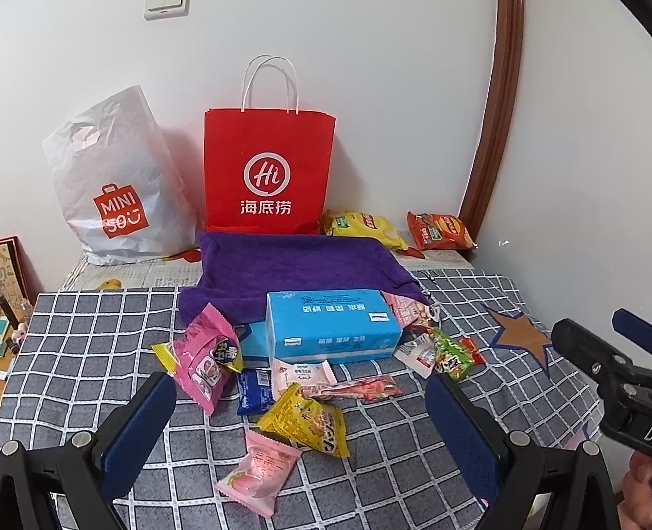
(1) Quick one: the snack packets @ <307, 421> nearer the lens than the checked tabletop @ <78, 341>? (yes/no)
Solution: Yes.
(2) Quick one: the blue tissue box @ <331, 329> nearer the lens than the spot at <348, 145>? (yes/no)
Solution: Yes.
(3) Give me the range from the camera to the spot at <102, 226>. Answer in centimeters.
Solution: ~42.3 centimeters.
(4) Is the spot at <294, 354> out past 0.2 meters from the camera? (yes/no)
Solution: Yes.
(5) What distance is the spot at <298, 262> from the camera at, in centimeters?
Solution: ~54.9 centimeters.
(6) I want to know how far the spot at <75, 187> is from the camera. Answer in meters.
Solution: ~0.365 meters.
